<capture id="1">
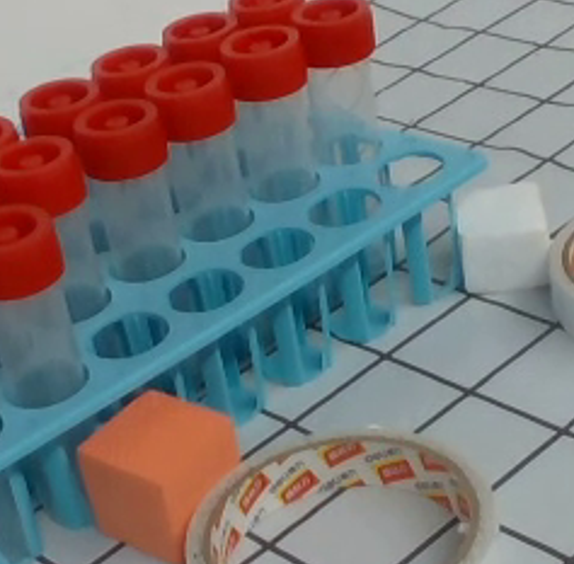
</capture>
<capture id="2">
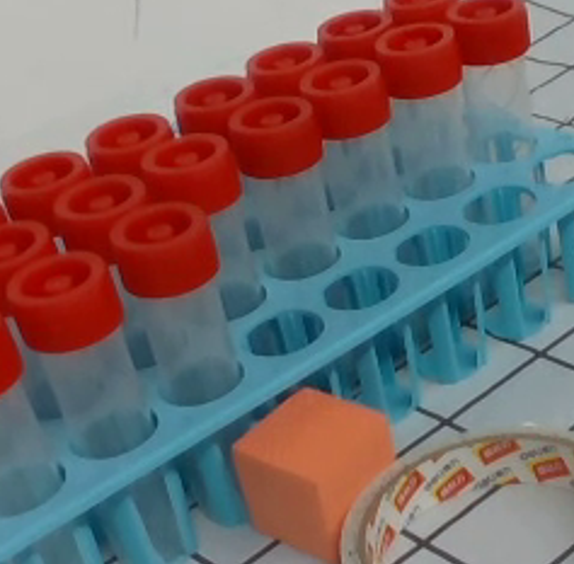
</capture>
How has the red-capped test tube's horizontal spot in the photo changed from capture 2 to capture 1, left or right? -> left
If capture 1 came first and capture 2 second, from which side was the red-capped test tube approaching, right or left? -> left
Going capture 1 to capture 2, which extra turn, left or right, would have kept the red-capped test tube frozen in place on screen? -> right
